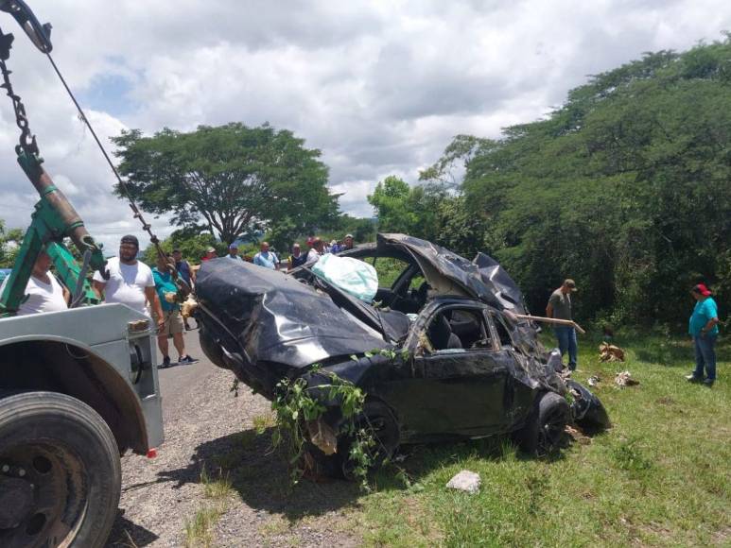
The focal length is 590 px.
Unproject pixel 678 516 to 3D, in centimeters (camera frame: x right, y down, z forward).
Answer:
(266, 206, 499)

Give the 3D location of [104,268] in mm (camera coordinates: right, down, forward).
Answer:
(-1751, -35, 3939)

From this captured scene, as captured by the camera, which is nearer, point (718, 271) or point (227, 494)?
point (227, 494)

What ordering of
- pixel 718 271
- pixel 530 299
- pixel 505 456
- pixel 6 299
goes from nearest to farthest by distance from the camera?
pixel 6 299 → pixel 505 456 → pixel 718 271 → pixel 530 299

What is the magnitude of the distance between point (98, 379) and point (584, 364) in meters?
10.0

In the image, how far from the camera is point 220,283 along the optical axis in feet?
16.5

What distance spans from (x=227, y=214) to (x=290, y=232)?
4709 millimetres

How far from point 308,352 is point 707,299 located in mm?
8117

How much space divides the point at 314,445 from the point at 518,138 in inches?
853

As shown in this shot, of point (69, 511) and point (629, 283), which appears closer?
point (69, 511)

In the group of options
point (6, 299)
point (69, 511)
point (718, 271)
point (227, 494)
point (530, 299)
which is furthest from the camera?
point (530, 299)

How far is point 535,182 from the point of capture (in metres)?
17.2

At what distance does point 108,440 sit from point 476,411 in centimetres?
328

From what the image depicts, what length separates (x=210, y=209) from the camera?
36.8 m

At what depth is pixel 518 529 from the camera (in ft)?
13.8

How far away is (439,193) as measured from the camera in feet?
94.2

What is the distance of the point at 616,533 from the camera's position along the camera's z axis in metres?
4.58

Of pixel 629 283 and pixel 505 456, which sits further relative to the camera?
pixel 629 283

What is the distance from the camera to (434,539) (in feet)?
13.3

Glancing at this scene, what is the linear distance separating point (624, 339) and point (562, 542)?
1182cm

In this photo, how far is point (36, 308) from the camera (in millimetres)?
3953

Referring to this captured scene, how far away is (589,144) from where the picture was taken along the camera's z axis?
16812 mm

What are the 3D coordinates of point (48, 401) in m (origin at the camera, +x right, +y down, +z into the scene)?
(-1.53, 0.61, 2.84)
